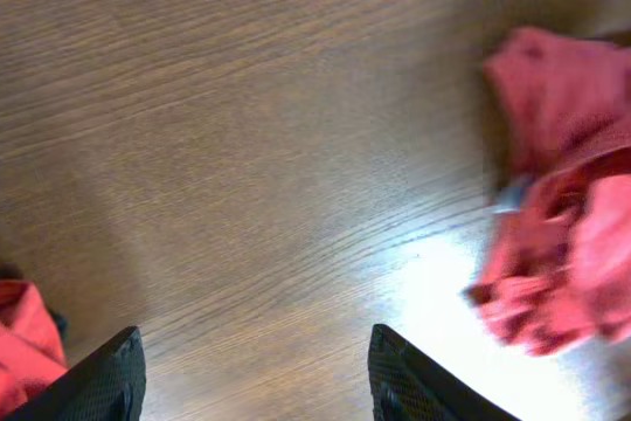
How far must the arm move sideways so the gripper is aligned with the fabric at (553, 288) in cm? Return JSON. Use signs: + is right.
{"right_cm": 25.6}
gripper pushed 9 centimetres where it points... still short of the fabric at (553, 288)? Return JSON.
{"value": true}
